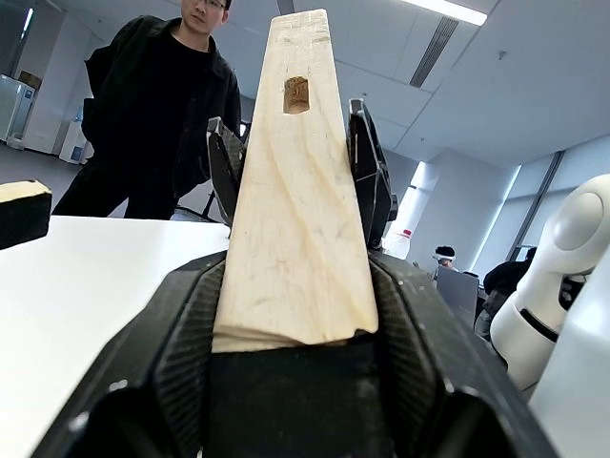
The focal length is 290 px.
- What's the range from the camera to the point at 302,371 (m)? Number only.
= 0.066
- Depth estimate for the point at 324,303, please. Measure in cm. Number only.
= 7.2
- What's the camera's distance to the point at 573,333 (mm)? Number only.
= 125
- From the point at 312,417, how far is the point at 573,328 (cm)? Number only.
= 13.2
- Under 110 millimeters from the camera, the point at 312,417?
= yes
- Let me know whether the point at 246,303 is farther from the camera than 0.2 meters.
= no
